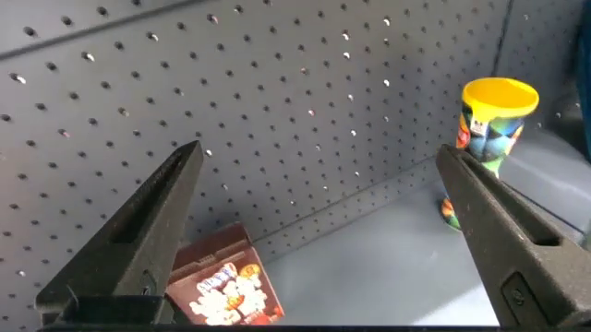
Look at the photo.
[INFO] the yellow-lidded chip can located at x=488, y=129 distance to camera (meters): 0.32
[INFO] depth reading for the surface at x=451, y=126 (meters): 0.46
[INFO] the surface at x=317, y=151 camera range (meters): 0.38
[INFO] 3D dist the surface at x=317, y=151 to the yellow-lidded chip can located at x=488, y=129 (meters): 0.19
[INFO] the surface at x=283, y=278 to the surface at x=237, y=243 depth separation (meters): 0.13
[INFO] the surface at x=434, y=282 / the surface at x=283, y=278 distance (meters): 0.20
[INFO] estimated depth of the surface at x=434, y=282 (meters): 0.38
[INFO] distance from camera to the surface at x=387, y=72 (meters): 0.35
